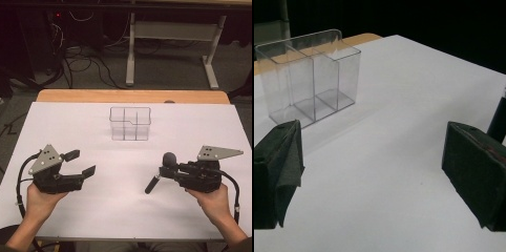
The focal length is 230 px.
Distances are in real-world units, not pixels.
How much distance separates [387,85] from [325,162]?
0.219 metres

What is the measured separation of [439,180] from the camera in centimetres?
27.6

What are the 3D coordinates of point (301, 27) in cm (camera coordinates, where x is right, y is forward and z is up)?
(-64.2, 180.3, 80.8)

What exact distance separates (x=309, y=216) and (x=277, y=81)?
0.148 meters

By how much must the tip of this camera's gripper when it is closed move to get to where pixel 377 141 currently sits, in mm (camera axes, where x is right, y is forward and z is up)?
(1, 196, -13)

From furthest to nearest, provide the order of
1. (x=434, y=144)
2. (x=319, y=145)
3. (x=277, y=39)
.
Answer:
(x=277, y=39)
(x=434, y=144)
(x=319, y=145)

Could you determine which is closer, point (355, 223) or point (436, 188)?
point (355, 223)

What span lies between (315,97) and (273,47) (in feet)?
0.257

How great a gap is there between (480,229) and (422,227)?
5.8cm

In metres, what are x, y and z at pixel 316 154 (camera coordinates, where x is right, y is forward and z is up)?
(-0.078, 0.272, -0.035)

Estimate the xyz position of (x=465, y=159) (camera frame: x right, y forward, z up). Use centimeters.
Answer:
(2.9, 8.2, -1.1)

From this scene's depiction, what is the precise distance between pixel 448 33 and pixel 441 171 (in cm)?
74.9

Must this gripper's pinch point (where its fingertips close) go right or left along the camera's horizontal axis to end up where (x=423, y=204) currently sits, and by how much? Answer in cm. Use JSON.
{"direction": "right", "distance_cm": 5.0}

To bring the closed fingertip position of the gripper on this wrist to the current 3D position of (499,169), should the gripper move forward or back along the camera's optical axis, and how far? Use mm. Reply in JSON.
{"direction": "back", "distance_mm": 48}

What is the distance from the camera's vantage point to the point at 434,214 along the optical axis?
238mm

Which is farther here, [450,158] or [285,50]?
[285,50]

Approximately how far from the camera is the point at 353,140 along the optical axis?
30.3 centimetres

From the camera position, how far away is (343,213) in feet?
0.721

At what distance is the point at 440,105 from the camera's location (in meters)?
0.407

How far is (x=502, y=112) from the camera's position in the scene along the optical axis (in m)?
0.229

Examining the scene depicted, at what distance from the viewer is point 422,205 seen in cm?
24.4

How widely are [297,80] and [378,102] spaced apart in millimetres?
158

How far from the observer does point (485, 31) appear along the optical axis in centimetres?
80.4

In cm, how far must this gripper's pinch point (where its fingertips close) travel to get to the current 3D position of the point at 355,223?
13.3

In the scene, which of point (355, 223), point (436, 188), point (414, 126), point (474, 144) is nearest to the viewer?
point (474, 144)

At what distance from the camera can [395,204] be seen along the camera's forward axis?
0.239 meters

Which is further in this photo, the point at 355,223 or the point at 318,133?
the point at 318,133
